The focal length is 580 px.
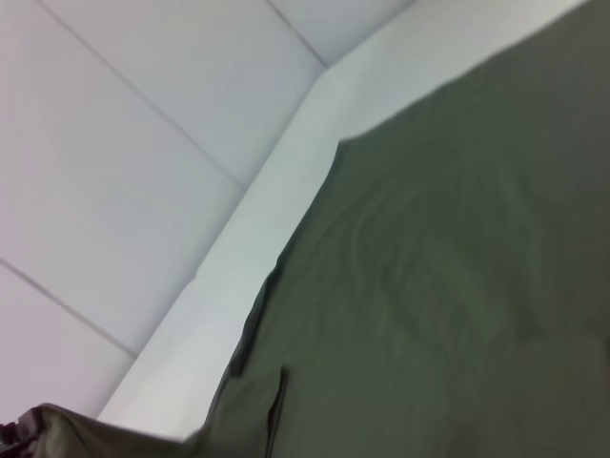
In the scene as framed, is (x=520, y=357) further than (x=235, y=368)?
No

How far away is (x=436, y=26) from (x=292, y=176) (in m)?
0.332

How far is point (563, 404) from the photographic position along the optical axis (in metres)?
0.310

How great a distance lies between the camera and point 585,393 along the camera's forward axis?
0.998 ft

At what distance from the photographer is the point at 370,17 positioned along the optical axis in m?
1.189

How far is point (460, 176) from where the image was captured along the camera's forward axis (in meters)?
0.549

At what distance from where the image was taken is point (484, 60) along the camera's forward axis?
2.253 feet

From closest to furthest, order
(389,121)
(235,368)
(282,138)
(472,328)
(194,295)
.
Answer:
(472,328) < (235,368) < (389,121) < (194,295) < (282,138)

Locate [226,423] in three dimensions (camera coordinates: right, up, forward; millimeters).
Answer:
(-83, -188, 571)

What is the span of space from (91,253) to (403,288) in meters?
0.664

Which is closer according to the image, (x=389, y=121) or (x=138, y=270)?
(x=389, y=121)

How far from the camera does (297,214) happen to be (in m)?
0.840

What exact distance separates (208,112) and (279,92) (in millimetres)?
192

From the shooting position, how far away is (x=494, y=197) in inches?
18.98

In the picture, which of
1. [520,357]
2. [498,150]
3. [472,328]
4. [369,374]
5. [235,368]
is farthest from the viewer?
[235,368]

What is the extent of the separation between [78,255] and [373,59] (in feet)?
2.060

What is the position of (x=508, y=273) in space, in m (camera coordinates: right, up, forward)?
(0.139, -0.030, 0.408)

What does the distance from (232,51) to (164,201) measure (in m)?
0.365

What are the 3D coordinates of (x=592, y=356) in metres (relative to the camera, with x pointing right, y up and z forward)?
(0.152, -0.068, 0.316)

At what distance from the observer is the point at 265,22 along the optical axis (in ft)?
4.152

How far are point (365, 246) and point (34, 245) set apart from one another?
23.56 inches

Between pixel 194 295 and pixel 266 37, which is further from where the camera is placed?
pixel 266 37

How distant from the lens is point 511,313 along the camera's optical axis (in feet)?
1.249
